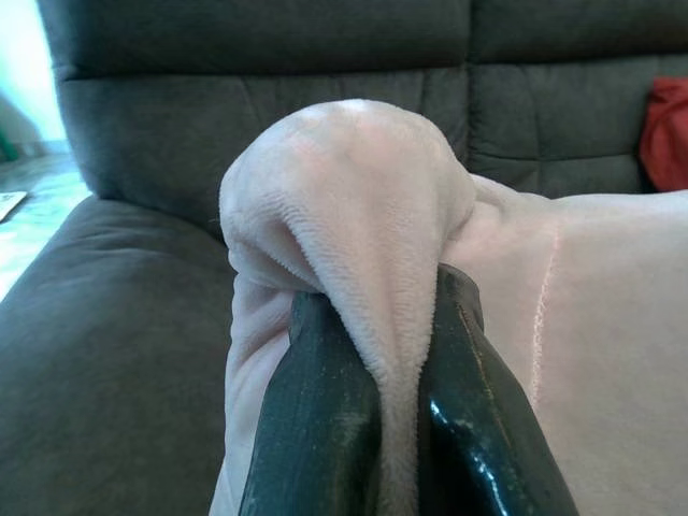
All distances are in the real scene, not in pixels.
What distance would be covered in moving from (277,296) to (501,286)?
5.5cm

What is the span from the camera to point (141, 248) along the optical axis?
567 mm

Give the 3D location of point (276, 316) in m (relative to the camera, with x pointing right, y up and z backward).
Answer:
(-0.018, -0.017, -0.112)

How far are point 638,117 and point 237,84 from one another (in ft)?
2.625

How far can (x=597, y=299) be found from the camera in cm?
10.4

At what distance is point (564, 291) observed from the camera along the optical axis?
106 mm

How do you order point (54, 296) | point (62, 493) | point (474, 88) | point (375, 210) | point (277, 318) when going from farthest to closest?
point (474, 88), point (54, 296), point (62, 493), point (277, 318), point (375, 210)

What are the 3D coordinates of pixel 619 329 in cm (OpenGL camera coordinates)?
(6.3, -1.8, -9.8)

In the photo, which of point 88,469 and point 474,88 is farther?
point 474,88

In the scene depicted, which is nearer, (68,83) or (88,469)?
(88,469)

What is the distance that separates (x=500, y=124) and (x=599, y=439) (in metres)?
0.843

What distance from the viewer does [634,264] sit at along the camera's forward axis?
0.355 feet

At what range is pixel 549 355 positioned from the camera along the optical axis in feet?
0.318

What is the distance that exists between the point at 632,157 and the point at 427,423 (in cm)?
105.7

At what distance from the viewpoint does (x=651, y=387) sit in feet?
0.293

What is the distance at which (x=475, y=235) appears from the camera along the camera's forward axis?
0.380 feet

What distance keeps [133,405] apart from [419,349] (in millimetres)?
361

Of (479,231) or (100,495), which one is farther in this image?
(100,495)

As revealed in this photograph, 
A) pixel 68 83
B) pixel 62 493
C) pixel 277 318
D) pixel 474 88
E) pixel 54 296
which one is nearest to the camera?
pixel 277 318

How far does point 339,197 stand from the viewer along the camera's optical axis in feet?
0.219

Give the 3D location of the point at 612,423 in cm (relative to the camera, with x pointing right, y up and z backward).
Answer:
(5.4, -3.4, -8.6)

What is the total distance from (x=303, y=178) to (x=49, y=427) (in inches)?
13.90

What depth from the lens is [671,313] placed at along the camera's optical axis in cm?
9.8
